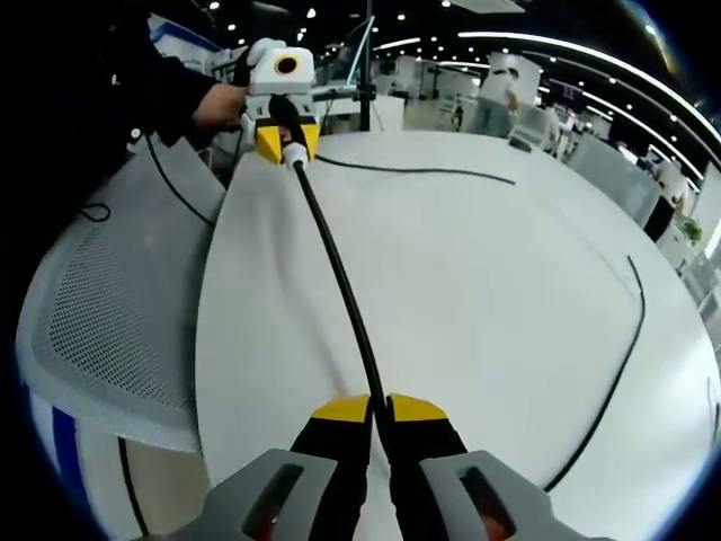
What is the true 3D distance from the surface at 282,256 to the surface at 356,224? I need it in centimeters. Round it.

~10 centimeters

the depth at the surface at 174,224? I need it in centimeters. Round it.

~22 centimeters

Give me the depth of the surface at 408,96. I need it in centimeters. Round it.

~413 centimeters

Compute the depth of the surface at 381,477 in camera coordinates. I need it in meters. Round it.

~0.11 meters

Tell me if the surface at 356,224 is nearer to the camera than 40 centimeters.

yep

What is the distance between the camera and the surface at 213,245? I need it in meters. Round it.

~0.26 meters

